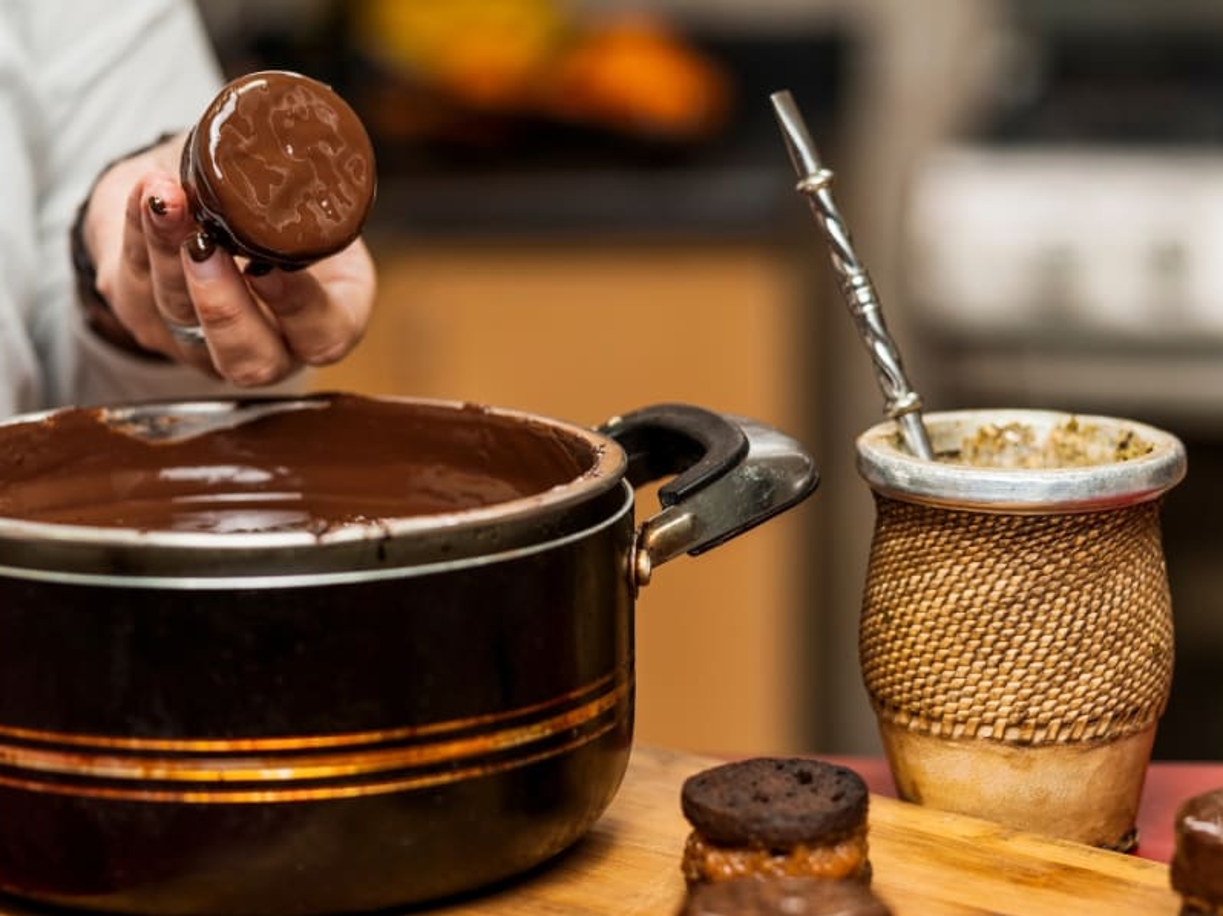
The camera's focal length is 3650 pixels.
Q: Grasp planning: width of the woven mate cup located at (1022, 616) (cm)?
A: About 8.3 cm.
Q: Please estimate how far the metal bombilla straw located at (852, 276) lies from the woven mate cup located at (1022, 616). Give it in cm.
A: About 11.6 cm.
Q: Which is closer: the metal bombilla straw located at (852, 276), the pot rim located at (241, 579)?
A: The pot rim.
